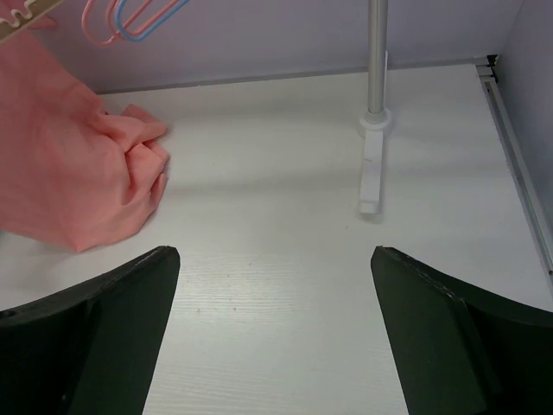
1. Need the closer of the point at 337,399 and the point at 123,327 to the camera.
The point at 123,327.
2. Is the separation between the point at 209,233 and the camera under 10 inches? (Y/N)
N.
3. How far off is the point at 172,59 from whoever took this picture? No need to be exact.
29 inches.
4. Would you say the point at 495,334 is behind the point at 213,132, depth-wise, from the camera's view? (Y/N)
N.
5. What's the range from the camera to the point at 275,40? No need to be exact.
26 inches.
6. Give an estimate of the distance between the point at 123,327 and the point at 275,40. No need to be exact.
27 inches.
7. I need the actual distance from the point at 213,132 to the point at 209,233, not the on-screen one. No need to be exact.
9 inches.
